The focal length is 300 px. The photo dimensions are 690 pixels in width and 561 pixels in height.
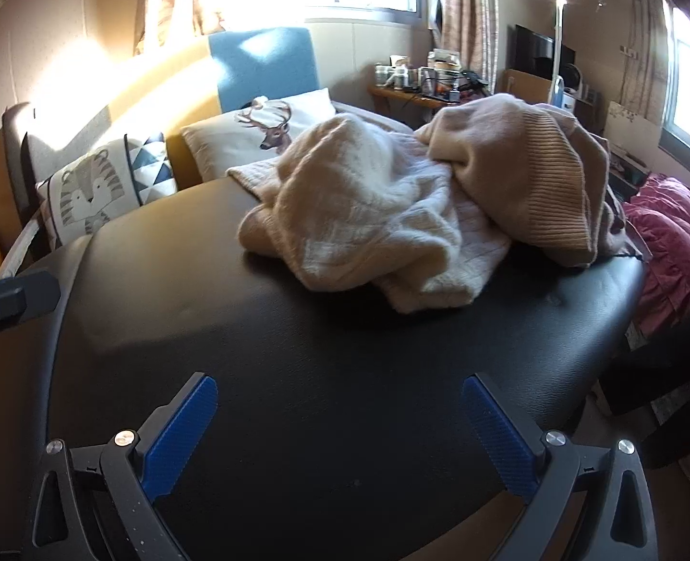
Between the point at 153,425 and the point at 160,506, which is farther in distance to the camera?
the point at 160,506

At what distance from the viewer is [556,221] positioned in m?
0.255

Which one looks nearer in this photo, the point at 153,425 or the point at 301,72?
the point at 153,425

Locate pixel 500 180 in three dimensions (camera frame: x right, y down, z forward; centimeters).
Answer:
(17.7, -11.4, 28.8)

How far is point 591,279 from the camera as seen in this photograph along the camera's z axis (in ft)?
0.882

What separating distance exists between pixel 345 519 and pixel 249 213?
28.9cm

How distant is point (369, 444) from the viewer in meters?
0.163

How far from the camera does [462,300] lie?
0.233 meters

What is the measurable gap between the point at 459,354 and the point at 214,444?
0.618 feet

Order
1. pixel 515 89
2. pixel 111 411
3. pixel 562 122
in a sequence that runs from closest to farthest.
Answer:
1. pixel 111 411
2. pixel 562 122
3. pixel 515 89

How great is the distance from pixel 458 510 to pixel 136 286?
1.196ft

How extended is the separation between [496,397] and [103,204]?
98.1cm

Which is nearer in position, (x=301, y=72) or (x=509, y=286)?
(x=509, y=286)

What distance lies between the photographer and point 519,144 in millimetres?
275

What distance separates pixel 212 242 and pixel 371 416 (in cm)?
26.6

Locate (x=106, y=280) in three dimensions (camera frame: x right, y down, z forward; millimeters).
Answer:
(-305, -2, 287)

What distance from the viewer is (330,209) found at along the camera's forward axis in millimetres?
217

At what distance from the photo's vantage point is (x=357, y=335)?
227 mm

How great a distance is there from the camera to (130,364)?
20.3 cm

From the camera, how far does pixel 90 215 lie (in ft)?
2.044

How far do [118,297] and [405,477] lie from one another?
33.4 cm

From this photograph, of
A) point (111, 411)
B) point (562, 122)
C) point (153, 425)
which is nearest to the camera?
point (153, 425)

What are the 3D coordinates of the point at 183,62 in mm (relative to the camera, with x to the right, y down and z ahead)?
(-527, -731, 664)
